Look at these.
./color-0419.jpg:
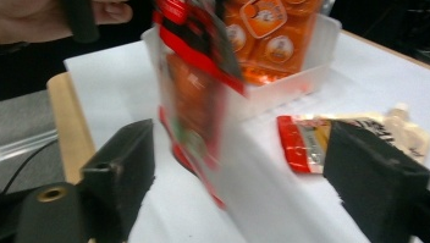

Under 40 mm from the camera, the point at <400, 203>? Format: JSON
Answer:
{"answer": false}
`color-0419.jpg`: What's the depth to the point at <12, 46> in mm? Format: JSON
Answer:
{"answer_mm": 245}
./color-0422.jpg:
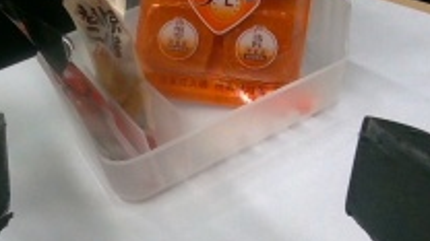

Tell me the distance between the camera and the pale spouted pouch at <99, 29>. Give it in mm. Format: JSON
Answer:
{"answer_mm": 310}
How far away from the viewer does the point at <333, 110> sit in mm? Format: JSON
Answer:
{"answer_mm": 411}
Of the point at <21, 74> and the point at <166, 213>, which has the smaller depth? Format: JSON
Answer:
{"answer": "point at <166, 213>"}
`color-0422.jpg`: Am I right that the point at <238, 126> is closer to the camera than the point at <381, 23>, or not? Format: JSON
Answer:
{"answer": true}
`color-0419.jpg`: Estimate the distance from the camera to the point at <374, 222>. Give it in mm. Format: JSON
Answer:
{"answer_mm": 75}
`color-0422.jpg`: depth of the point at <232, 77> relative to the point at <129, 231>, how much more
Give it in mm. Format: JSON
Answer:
{"answer_mm": 92}
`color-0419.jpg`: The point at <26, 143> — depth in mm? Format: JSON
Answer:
{"answer_mm": 1259}
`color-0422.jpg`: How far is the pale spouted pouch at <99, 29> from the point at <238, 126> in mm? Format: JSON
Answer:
{"answer_mm": 126}
